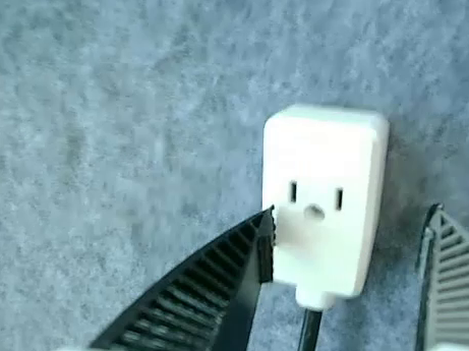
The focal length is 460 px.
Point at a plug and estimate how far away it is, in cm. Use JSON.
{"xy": [323, 151], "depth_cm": 11.6}
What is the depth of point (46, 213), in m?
0.164
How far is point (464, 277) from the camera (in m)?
0.098
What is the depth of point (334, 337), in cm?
14.5
